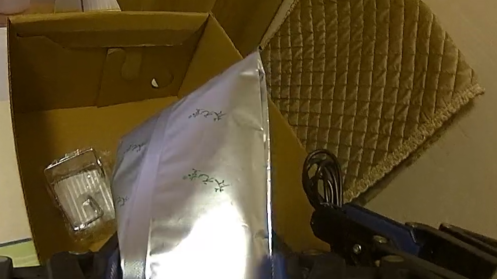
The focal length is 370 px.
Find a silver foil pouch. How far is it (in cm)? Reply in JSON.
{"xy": [204, 197], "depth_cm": 12.5}
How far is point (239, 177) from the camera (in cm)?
12.8
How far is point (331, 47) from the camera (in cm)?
70.1
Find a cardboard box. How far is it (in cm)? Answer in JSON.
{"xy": [64, 127], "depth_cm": 38.8}
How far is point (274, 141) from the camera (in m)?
0.321
